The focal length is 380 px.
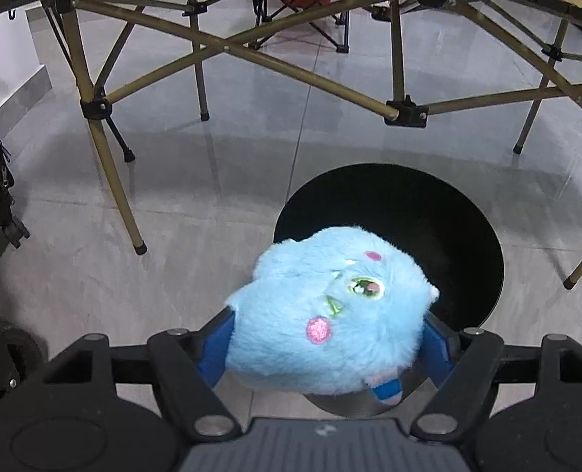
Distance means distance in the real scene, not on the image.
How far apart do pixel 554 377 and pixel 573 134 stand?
49.95 inches

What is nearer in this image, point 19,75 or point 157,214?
point 157,214

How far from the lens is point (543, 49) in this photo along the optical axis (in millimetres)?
631

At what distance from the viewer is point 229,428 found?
0.062m

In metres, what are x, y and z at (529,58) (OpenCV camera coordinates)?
(0.244, -0.184, 0.308)

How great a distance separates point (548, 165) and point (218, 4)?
1.602 metres

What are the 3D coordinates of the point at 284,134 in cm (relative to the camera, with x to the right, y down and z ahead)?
(-1.7, -24.3, 89.6)

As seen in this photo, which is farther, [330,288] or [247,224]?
[247,224]

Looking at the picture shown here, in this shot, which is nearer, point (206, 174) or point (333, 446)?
point (333, 446)

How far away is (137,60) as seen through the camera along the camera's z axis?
120.5 cm

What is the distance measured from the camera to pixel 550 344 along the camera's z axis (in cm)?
8.2

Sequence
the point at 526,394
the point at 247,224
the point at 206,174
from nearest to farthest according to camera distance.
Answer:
the point at 526,394, the point at 247,224, the point at 206,174

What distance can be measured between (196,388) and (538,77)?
1.663m

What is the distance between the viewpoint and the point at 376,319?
12.4 cm

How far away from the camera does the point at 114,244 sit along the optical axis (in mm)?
685

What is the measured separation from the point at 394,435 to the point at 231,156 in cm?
82.6

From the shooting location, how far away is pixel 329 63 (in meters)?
1.155

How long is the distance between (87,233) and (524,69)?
5.316ft

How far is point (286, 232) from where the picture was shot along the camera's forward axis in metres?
0.373

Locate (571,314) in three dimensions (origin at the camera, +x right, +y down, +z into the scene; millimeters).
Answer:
(522, 155, 567)

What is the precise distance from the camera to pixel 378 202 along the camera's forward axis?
0.436m

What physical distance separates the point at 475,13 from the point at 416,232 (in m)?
0.262

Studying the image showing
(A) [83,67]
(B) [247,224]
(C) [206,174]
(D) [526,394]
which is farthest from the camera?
(C) [206,174]
